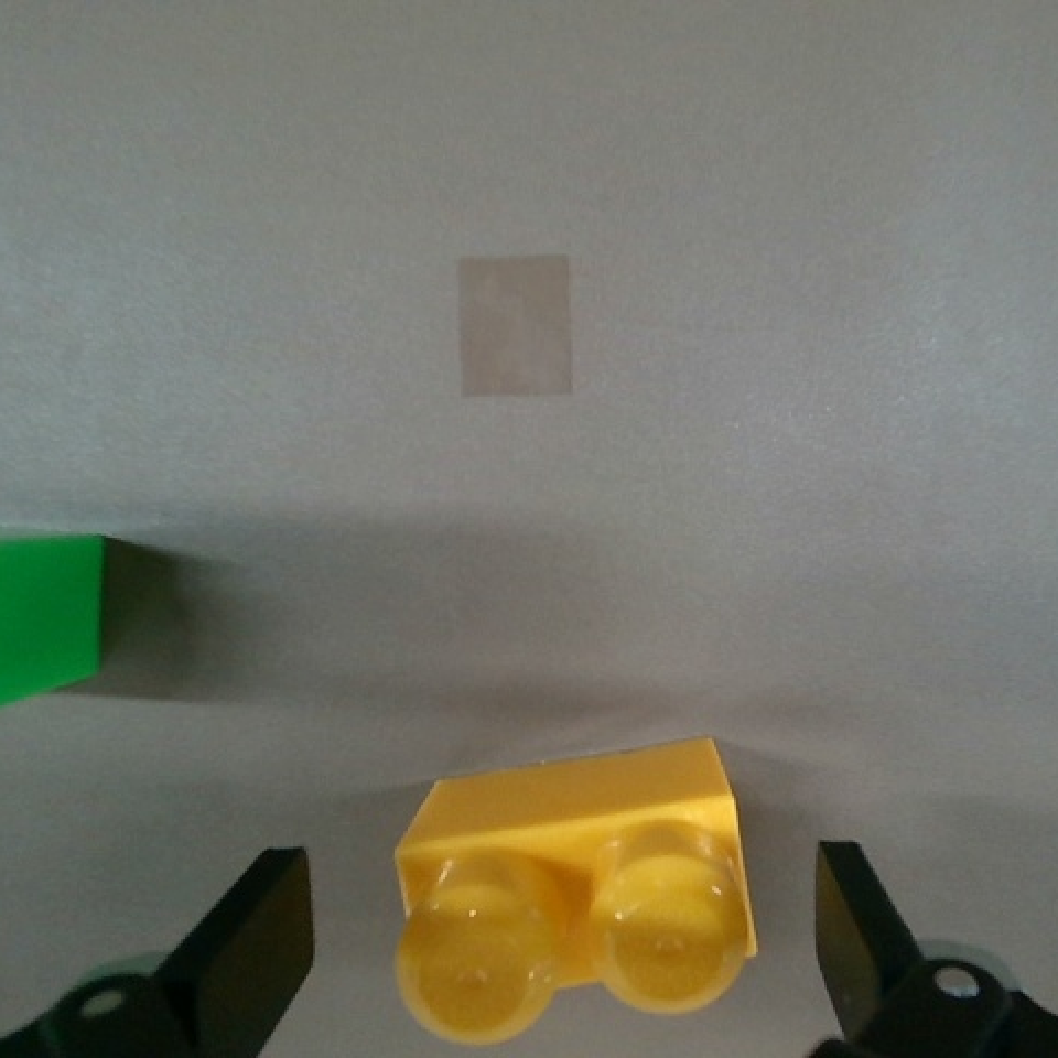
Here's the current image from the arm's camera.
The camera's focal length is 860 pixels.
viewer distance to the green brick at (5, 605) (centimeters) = 15.4
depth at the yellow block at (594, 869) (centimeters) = 15.2
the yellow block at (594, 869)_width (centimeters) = 5.8
